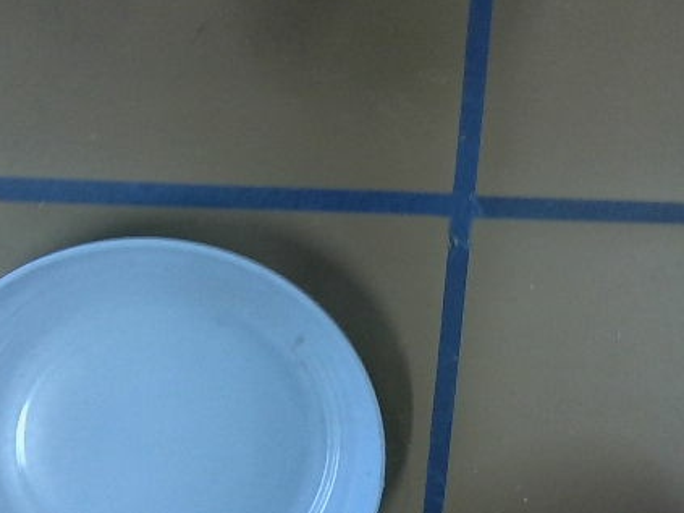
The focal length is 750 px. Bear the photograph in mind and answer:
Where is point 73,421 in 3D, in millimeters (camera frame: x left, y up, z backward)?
(117, -72, -324)

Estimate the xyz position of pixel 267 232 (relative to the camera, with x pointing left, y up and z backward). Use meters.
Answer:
(0.032, 0.010, -0.321)

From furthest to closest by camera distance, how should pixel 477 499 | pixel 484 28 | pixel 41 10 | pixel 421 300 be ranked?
pixel 477 499 → pixel 421 300 → pixel 484 28 → pixel 41 10

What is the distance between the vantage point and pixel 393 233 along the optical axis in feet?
1.074

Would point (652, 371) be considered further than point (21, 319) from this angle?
Yes

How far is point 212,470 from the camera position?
0.337m

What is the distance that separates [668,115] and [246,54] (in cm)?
18.4

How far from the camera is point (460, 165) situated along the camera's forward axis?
325 millimetres

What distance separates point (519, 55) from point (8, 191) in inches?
8.59

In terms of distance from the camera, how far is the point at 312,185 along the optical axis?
31.9 centimetres

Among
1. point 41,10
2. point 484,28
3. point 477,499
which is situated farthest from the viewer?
point 477,499

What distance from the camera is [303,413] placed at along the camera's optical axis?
336 millimetres

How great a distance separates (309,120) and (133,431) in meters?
0.155

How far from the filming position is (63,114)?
300 mm

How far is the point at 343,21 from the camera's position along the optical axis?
1.004 feet

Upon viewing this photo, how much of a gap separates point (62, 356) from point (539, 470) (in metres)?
0.225

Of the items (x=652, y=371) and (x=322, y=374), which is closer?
(x=322, y=374)

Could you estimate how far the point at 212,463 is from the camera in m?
0.336

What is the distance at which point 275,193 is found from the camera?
1.041ft

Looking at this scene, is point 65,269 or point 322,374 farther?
point 322,374

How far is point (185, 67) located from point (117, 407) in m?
0.148

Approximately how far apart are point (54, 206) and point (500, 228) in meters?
0.190

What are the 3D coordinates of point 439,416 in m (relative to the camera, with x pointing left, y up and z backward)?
(-0.045, -0.074, -0.348)
